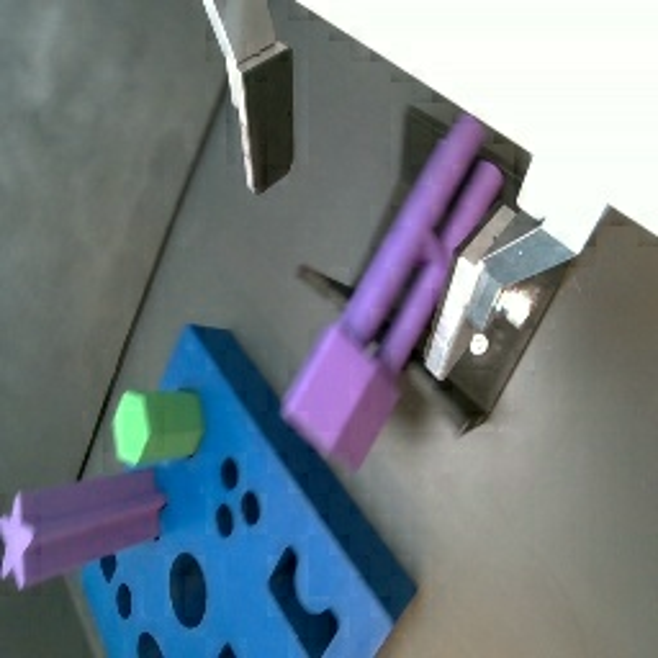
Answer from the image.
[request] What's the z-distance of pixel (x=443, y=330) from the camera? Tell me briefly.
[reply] Looks like 12.2 centimeters.
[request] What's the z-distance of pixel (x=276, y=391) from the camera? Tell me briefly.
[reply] Looks like 34.4 centimeters.
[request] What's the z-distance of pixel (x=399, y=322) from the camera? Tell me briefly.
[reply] Looks like 21.9 centimeters.
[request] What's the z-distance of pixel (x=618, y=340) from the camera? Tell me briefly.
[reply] Looks like 22.7 centimeters.
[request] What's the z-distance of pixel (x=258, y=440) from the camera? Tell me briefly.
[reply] Looks like 28.8 centimeters.
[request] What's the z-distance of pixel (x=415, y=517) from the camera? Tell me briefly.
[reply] Looks like 27.8 centimeters.
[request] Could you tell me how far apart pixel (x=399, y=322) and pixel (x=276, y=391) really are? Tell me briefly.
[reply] I'd say 15.5 centimeters.
